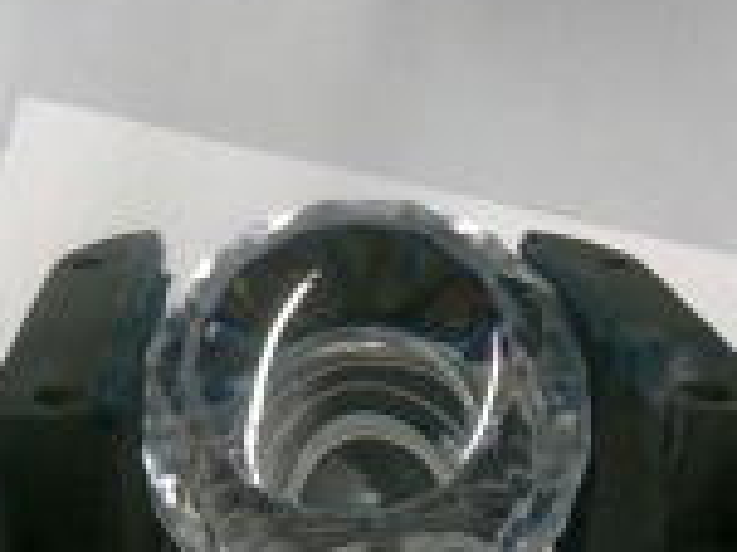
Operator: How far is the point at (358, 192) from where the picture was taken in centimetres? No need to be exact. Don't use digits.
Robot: Sixteen centimetres
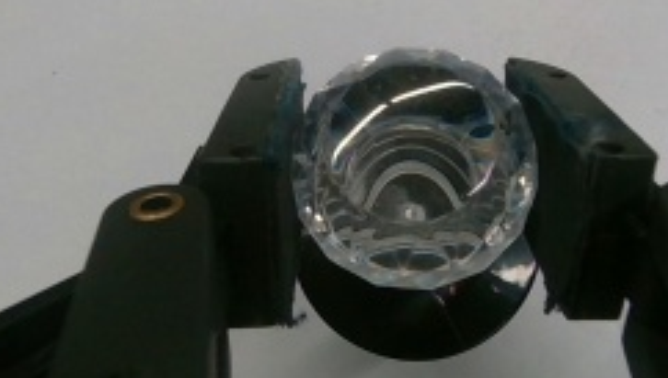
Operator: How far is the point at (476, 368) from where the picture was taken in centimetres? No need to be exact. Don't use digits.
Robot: Seventeen centimetres
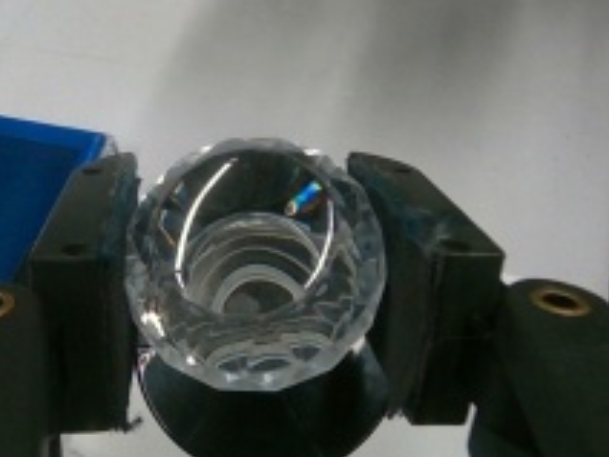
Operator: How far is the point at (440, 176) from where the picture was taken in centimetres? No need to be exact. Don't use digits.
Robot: Twenty-five centimetres
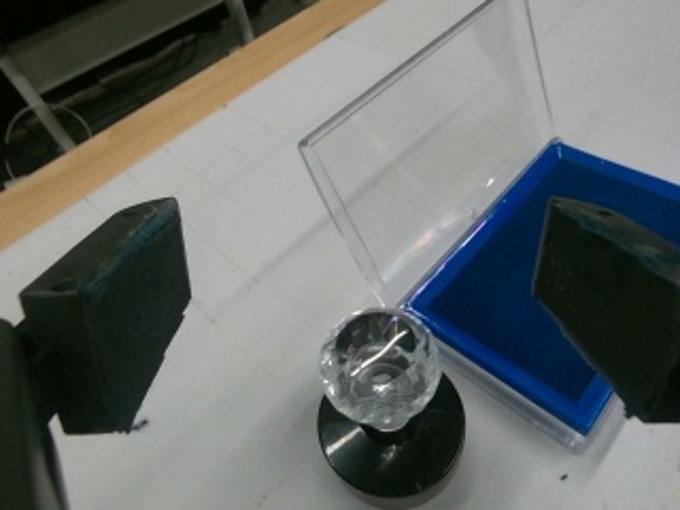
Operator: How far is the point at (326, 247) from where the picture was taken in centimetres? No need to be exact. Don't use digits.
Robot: Twenty-five centimetres
